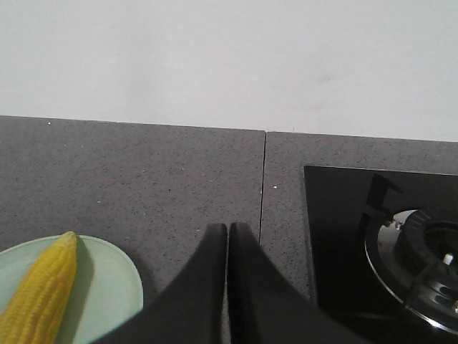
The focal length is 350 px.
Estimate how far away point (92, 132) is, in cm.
63.3
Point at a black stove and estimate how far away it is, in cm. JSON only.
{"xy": [383, 226], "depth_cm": 43.2}
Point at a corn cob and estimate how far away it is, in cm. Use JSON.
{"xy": [31, 319], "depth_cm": 29.1}
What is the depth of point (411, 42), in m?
0.530
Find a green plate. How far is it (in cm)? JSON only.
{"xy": [107, 292], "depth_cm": 36.1}
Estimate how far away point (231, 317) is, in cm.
9.9
